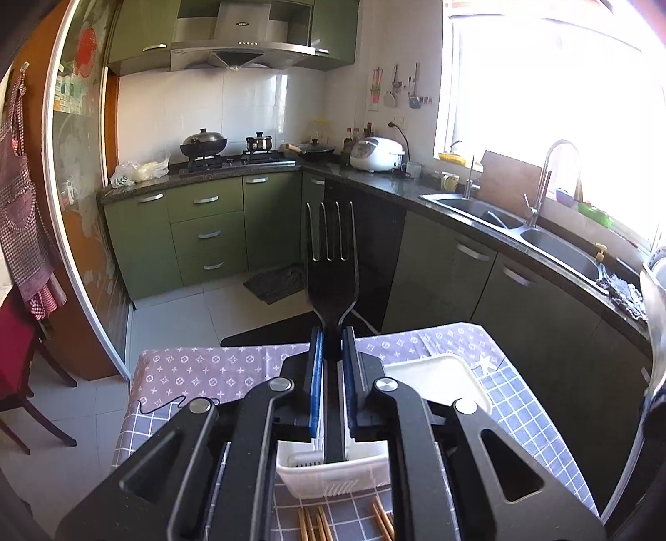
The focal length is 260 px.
Q1. Depth estimate for the black plastic fork @ (331, 267), please.
[a] 7.2cm [b] 4.2cm [c] 12.5cm
A1. [c] 12.5cm

Q2. Camera-to-spot at pixel (225, 106) range?
[a] 323.4cm [b] 70.8cm [c] 151.3cm [d] 33.1cm
A2. [c] 151.3cm

Q3. Looking at this photo, is the rice cooker @ (376, 154) or the white slotted utensil basket @ (334, 475) farther from where the picture was taken?
[a] the white slotted utensil basket [b] the rice cooker
A3. [b] the rice cooker

Q4. Kindly provide the distance between the black plastic fork @ (331, 267) and the rice cooker @ (376, 154).
[a] 141.7cm [b] 269.0cm
A4. [a] 141.7cm

Q5. I'm wondering how far the white slotted utensil basket @ (334, 475) is from the spot at pixel (470, 242).
[a] 39.6cm [b] 80.1cm
A5. [b] 80.1cm

Q6. Where along the depth axis is the spot at pixel (244, 341), counting from the camera?
[a] 130.0cm [b] 192.1cm
A6. [a] 130.0cm

